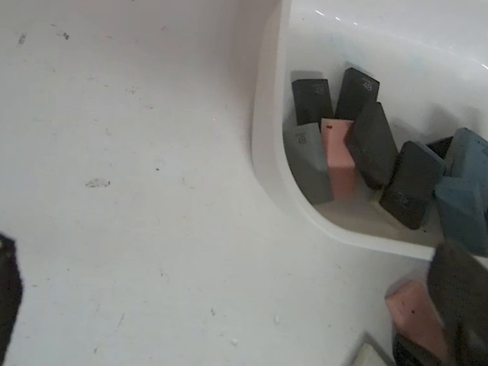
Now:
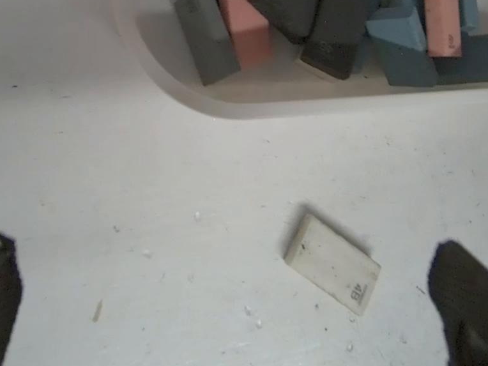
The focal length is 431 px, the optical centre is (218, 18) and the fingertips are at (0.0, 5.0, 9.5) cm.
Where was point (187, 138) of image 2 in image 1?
[277, 248]
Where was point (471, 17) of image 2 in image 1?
out of view
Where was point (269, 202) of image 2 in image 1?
[335, 324]
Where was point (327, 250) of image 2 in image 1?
out of view
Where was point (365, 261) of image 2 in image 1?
out of view
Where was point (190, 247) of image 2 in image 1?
[268, 346]
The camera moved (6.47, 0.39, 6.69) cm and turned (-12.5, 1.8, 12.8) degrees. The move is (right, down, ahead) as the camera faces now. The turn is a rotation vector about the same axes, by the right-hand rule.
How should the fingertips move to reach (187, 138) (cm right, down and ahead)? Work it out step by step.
Match in image 1: (277, 248)
Lens distortion: small
Corrected for the turn = (277, 248) rotated by (12.5, -1.8, -12.8) degrees = (294, 123)
Shift in x = 294 - 187 = 107 px
Pixels from centre = 294 - 218 = 76 px
Depth = (focal length * move right - pixels from centre * move ahead) / shift = (431 * 6.47 - 76 * 6.69) / 107 = (2788.57 - 508.44) / 107 = 2280.13 / 107 = 21.3 cm
Right of the camera ~ -1.6 cm
Down from the camera ~ 5.6 cm
From the fingertips = (right, down, depth) - fingertips = (-1.6, 5.6, 21.3) - (0.0, 5.0, 9.5) = (-1.6, 0.6, 11.8) cm
Between the fingers? no
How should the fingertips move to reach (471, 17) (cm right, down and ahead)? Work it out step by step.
Match in image 1: out of view, so can't triangulate
Estimated depth ~ 23.6 cm
Right of the camera = (x - centre x) * depth / focal length = (471 - 218) * 23.6 / 431 = 13.9 cm
Down from the camera = (y - centre y) * depth / focal length = (17 - 18) * 23.6 / 431 = -0.1 cm
From the fingertips = (right, down, depth) - fingertips = (13.9, -0.1, 23.6) - (0.0, 5.0, 9.5) = (13.9, -5.1, 14.1) cm
Between the fingers? no
